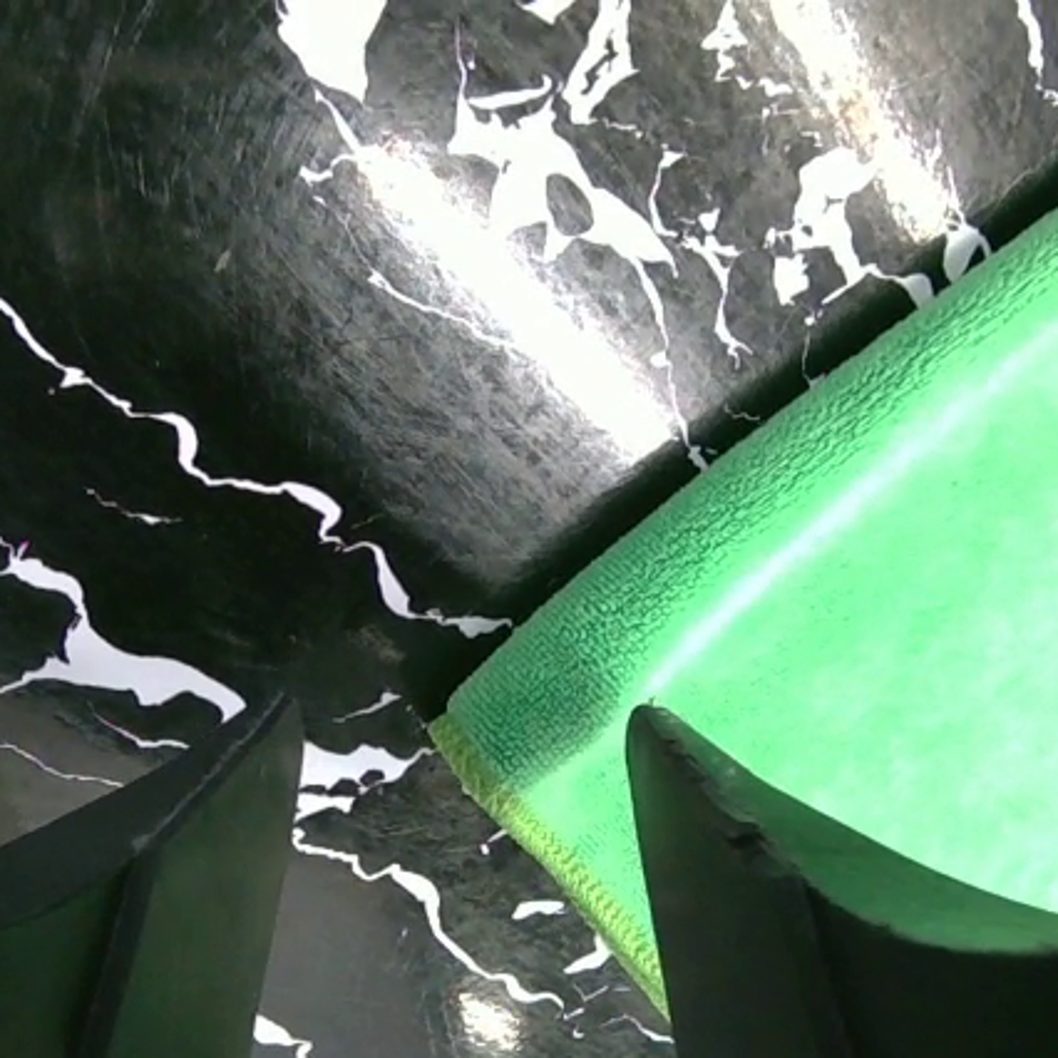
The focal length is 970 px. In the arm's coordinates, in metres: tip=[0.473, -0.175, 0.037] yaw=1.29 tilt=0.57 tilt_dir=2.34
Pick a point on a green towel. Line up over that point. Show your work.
Green towel: pixel (959, 602)
Where the gripper would land: (425, 672)
Offset right in the image ≈ 0.097 m
Offset up in the image ≈ 0.009 m
Image right, in the arm's axes = (cos(yaw), sin(yaw)) = (cos(1.29), sin(1.29)) = (0.277, 0.961)
Image up, in the arm's axes = (-sin(yaw), cos(yaw)) = (-0.961, 0.277)
Move = offset right * image right + offset up * image up = 0.097 * (0.277, 0.961) + 0.009 * (-0.961, 0.277) = (0.018, 0.096) m
New position = tip + move = (0.473, -0.175) + (0.018, 0.096) = (0.491, -0.079) m
Length of the move = sqrt(0.018^2 + 0.096^2) = 0.098 m
Lined up to begin with (within 0.02 m)? 0.098 >= 0.02, so no
